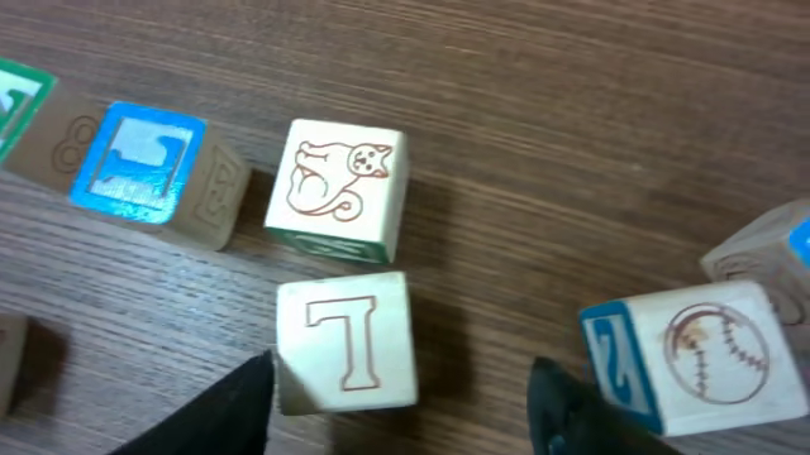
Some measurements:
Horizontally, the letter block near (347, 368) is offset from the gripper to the left.
